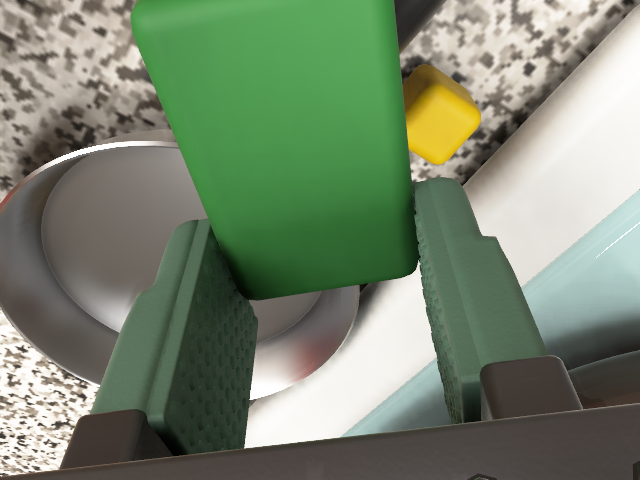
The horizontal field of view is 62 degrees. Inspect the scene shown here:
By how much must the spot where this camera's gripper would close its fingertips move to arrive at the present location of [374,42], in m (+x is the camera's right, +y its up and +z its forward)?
(0.008, 0.038, -0.042)

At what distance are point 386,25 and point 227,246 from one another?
0.185 ft

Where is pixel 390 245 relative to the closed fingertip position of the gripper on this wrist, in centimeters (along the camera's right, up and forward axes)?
(1.4, 0.4, -1.4)

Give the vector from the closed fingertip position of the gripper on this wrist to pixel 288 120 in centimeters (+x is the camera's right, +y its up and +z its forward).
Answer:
(-0.7, 2.7, -3.4)

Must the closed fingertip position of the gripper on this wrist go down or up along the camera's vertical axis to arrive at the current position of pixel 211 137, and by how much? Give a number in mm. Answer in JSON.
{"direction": "up", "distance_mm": 24}

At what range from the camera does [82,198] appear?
26.1cm

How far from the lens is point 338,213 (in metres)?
0.111

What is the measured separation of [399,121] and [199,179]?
4.1 cm

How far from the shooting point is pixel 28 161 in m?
0.253

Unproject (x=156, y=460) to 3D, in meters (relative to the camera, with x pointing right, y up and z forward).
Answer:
(-0.021, -0.029, 0.069)

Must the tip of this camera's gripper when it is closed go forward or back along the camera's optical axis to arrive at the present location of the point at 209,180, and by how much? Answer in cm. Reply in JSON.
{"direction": "back", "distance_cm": 2.6}

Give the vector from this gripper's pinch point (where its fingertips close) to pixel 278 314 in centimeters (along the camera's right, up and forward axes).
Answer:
(-2.6, -4.0, 18.6)

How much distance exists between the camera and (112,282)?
0.297m

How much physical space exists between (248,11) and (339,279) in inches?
2.43

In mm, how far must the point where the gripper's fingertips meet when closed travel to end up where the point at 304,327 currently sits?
191

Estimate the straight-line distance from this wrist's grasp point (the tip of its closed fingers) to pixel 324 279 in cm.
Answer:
0.9

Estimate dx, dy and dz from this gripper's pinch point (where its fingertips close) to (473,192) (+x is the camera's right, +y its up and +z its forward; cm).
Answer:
(7.0, 2.7, 11.7)

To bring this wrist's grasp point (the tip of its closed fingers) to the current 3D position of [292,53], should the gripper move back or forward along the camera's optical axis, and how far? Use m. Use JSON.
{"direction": "back", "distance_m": 0.041}

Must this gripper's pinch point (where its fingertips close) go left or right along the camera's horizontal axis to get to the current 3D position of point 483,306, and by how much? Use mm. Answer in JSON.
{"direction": "right", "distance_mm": 24}

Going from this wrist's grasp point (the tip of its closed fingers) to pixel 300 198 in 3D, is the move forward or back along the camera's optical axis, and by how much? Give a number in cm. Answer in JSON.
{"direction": "back", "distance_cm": 2.3}
